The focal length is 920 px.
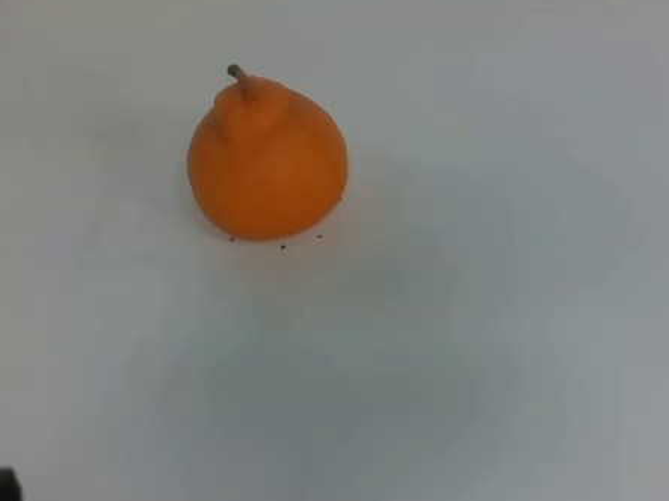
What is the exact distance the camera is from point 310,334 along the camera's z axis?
452 mm

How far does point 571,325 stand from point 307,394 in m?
0.134

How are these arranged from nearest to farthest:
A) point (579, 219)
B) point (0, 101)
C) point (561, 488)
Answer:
point (561, 488)
point (579, 219)
point (0, 101)

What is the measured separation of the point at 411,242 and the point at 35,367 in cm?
20.2

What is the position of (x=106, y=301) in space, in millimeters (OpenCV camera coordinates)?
(-117, 26, 472)

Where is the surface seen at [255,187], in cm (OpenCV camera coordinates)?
(-3.8, -3.0, 44.6)

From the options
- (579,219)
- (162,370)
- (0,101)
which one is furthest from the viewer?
(0,101)

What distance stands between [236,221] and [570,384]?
0.181m

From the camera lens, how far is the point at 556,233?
0.494 meters

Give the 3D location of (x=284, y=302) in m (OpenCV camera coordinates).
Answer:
(-0.025, 0.027, 0.467)

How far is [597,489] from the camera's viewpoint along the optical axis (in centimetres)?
38.8

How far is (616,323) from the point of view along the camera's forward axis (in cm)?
44.9

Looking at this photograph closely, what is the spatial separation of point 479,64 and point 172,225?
0.233m

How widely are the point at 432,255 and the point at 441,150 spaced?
0.284 feet

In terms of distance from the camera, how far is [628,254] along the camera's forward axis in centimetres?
48.1

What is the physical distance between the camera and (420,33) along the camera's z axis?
2.075 ft

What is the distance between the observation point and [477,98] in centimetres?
57.9

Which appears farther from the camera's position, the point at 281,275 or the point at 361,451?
the point at 281,275

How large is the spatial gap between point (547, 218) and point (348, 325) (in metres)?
0.131

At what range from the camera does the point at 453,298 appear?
0.465 m

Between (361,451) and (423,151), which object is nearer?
(361,451)

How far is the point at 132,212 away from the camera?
51.8 centimetres

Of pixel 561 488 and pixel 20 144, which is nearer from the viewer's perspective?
pixel 561 488
